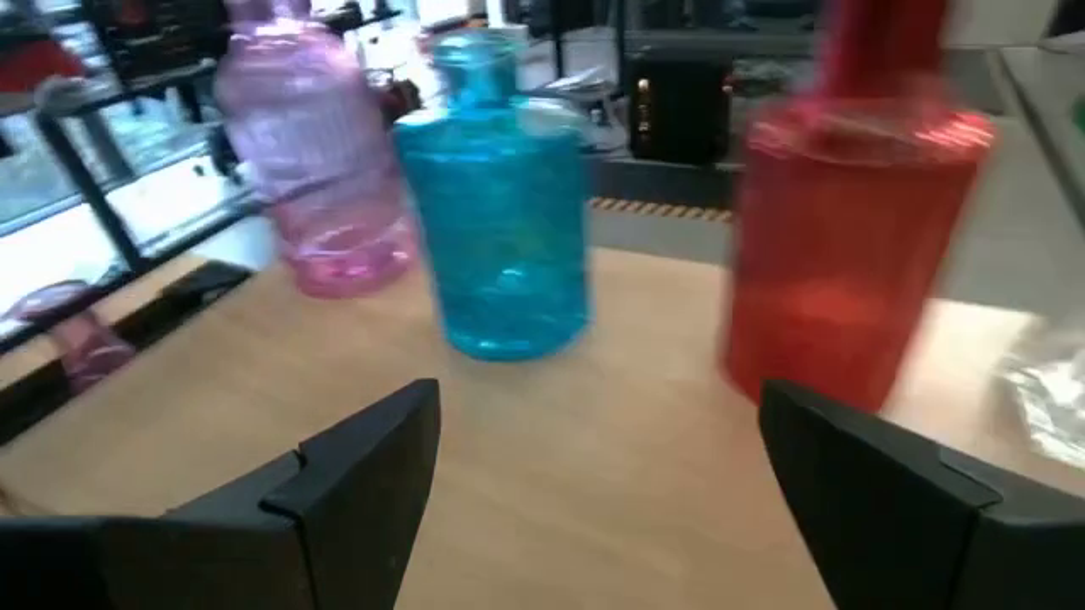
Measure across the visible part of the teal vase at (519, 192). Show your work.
Real size ≈ 5.8 cm
Edge pixels: (414, 200), (586, 188)
Size in the image = √((586 − 414)² + (200 − 188)²) = 172 px
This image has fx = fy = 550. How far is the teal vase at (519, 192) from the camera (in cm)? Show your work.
Depth = focal length × real size / size in the image = 550 × 5.8 / 172 = 18.5 cm
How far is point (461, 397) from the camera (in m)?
0.20
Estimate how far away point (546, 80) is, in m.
3.62
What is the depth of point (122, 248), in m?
2.02
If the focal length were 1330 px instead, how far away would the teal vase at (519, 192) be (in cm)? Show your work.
Depth = focal length × real size / size in the image = 1330 × 5.8 / 172 = 44.8 cm
